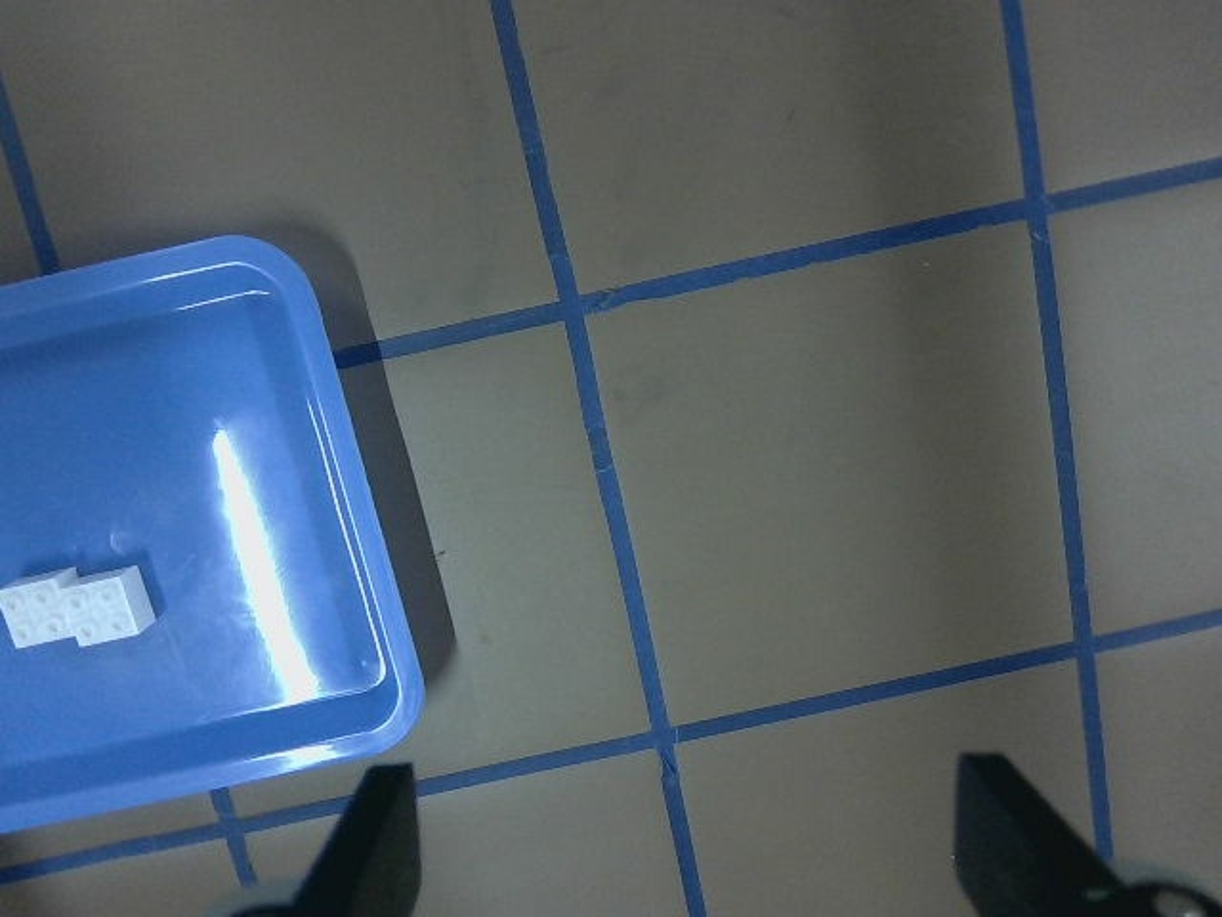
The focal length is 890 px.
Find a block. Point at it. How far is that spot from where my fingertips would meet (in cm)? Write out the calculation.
Where the fingertips would meet: at (680, 778), depth ≈ 16.0 cm
Block: at (31, 602), depth ≈ 44.6 cm
Ahead = object depth − fingertip depth = 44.6 − 16.0 = 28.6 cm
Right of the fingertips ≈ -30.6 cm
Down from the fingertips ≈ 1.5 cm
Straight-line distance = √(ahead² + right² + down²) = √(28.6² + (-30.6)² + 1.5²) = 41.9 cm
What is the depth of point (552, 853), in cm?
50.6
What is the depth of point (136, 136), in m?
0.424
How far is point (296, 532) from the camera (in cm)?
46.3
